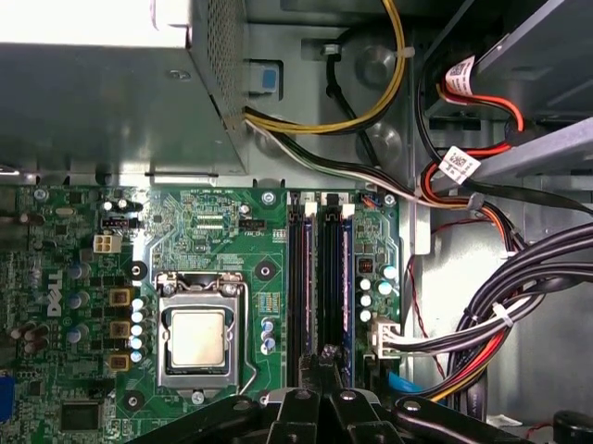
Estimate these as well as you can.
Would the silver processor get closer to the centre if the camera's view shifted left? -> Yes.
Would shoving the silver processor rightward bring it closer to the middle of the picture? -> Yes.
